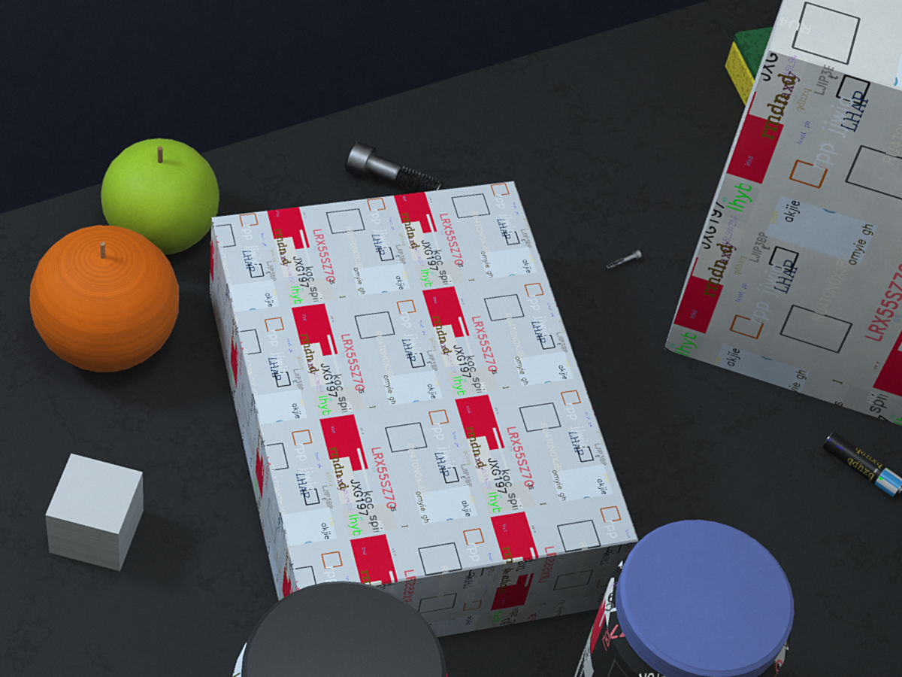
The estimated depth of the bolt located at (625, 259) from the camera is 42 in.
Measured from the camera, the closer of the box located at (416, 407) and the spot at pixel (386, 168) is the box located at (416, 407).
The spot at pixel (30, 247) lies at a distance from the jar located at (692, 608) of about 16 in.
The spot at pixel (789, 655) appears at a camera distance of 37 in.
